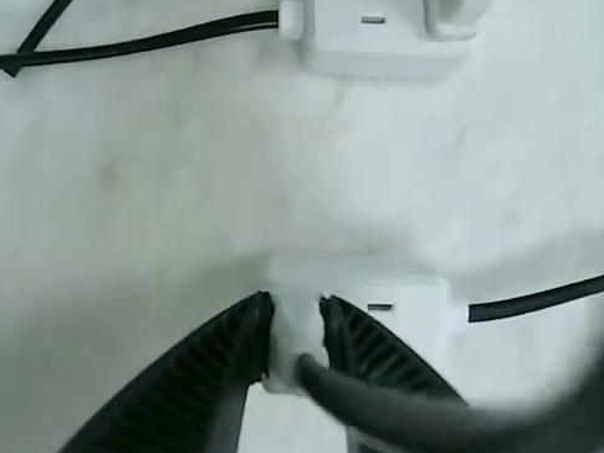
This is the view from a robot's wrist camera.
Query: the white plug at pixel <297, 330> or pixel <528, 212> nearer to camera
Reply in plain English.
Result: The white plug at pixel <297, 330> is the nearer one.
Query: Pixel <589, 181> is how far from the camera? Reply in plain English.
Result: Its depth is about 16.3 cm.
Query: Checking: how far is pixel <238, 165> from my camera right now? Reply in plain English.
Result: The depth is 15.9 cm.
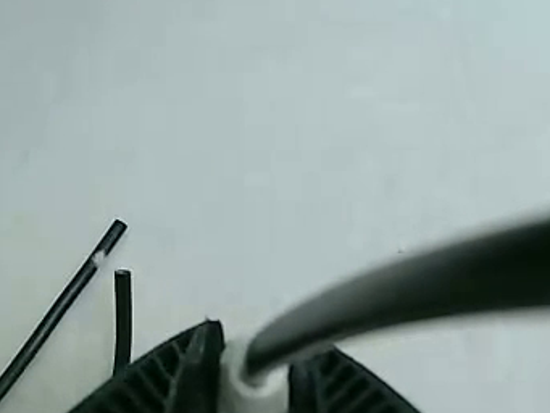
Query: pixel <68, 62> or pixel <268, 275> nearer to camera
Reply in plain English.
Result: Pixel <268, 275> is the nearer one.
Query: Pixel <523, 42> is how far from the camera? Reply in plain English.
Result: Its depth is about 28.2 cm.
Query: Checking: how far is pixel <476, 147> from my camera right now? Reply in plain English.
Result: The depth is 26.5 cm.
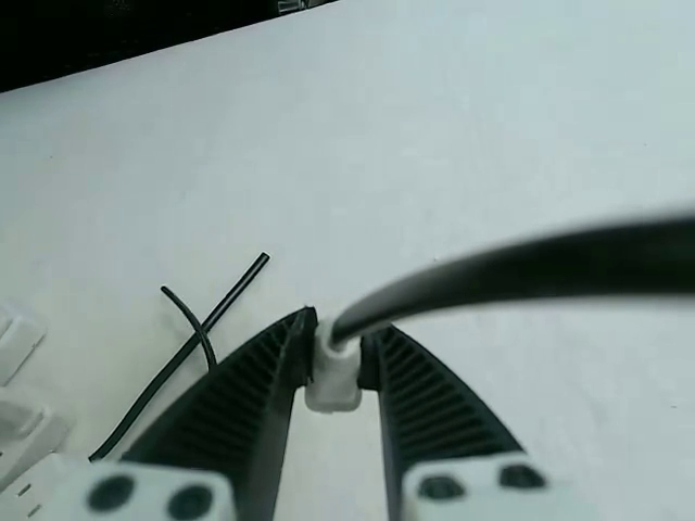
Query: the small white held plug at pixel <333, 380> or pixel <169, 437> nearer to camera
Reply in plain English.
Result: Pixel <169, 437> is the nearer one.
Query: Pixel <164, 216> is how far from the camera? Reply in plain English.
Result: Its depth is about 29.5 cm.
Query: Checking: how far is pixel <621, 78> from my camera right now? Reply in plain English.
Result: The depth is 27.7 cm.
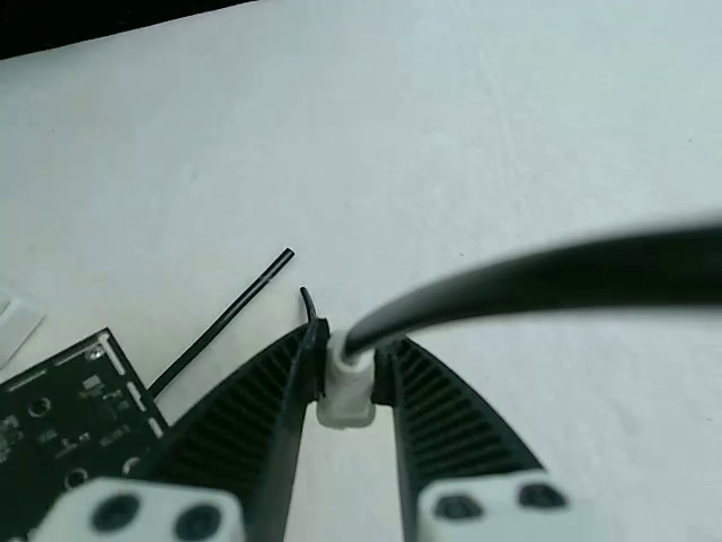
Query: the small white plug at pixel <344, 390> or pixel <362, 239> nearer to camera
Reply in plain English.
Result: The small white plug at pixel <344, 390> is the nearer one.
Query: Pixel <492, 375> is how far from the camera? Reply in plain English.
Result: Its depth is about 22.2 cm.
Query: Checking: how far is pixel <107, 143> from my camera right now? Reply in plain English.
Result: The depth is 31.4 cm.
